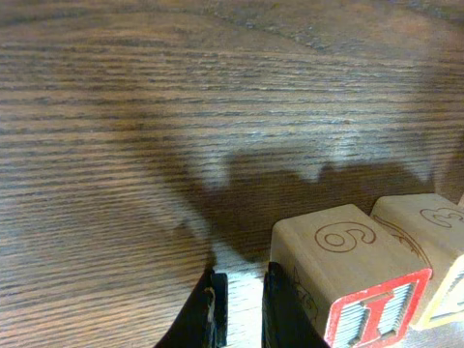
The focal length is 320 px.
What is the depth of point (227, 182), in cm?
8.2
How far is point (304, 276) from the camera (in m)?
0.078
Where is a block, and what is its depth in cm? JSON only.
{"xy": [359, 276], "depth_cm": 7.4}
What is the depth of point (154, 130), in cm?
6.9
